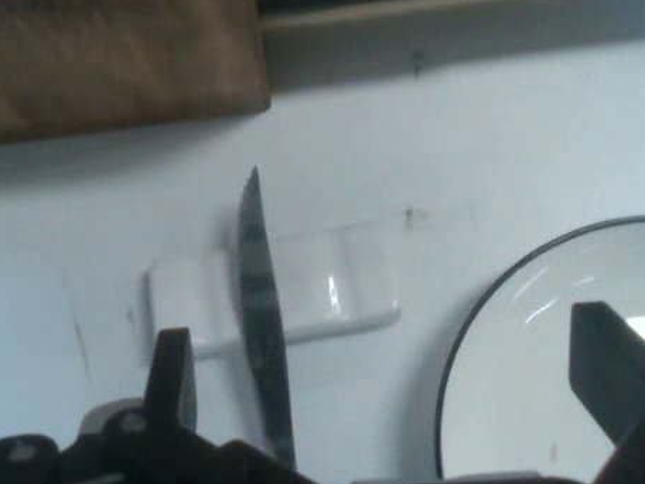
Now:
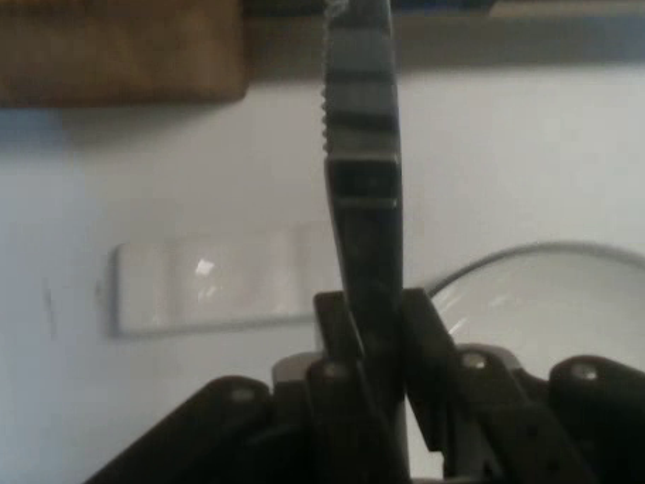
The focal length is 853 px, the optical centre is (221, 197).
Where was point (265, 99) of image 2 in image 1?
[291, 105]
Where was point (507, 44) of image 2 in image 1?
[541, 24]
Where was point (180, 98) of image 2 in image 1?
[200, 111]
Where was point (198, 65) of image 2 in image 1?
[214, 64]
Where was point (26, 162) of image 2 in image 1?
[44, 193]
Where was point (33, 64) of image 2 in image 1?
[41, 77]
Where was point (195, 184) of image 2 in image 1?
[224, 200]
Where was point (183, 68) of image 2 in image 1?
[198, 70]
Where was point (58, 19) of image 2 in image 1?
[60, 12]
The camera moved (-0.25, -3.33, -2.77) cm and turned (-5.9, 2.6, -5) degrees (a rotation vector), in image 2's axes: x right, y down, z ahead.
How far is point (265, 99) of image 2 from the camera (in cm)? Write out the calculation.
In image 1: (291, 105)
Lens distortion: small
Without the rotation = (291, 105) rotated by (5.9, -2.6, 5) degrees = (265, 20)
Disparity in y = 20 - 99 = -79 px
Pixels from centre = 20 - 197 = -177 px
Depth = (focal length · move down - pixels from centre · move ahead) / disparity = (853 · (-3.33) - (-177) · (-2.77)) / (-79) = (-2840.49 - 490.29) / (-79) = -3330.78 / (-79) = 42.2 cm
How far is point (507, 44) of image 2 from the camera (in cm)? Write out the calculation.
In image 1: (541, 24)
Lens distortion: small
Without the rotation = (541, 24) rotated by (5.9, -2.6, 5) degrees = (523, -38)
Disparity in y = -38 - 44 = -82 px
Pixels from centre = -38 - 197 = -235 px
Depth = (focal length · move down - pixels from centre · move ahead) / disparity = (853 · (-3.33) - (-235) · (-2.77)) / (-82) = (-2840.49 - 650.95) / (-82) = -3491.44 / (-82) = 42.6 cm
